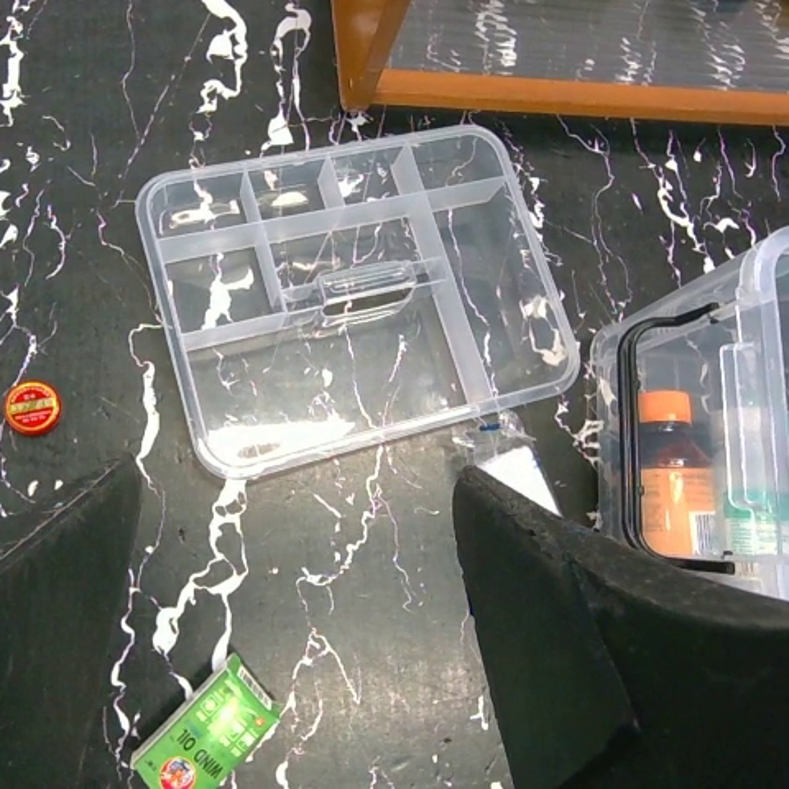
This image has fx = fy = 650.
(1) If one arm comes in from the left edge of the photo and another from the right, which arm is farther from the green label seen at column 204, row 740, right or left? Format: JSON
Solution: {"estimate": "right"}
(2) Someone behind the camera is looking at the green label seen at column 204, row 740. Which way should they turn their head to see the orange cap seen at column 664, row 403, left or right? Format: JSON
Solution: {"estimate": "right"}
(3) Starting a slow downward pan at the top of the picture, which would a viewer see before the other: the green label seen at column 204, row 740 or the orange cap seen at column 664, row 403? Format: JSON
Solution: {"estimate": "the orange cap"}
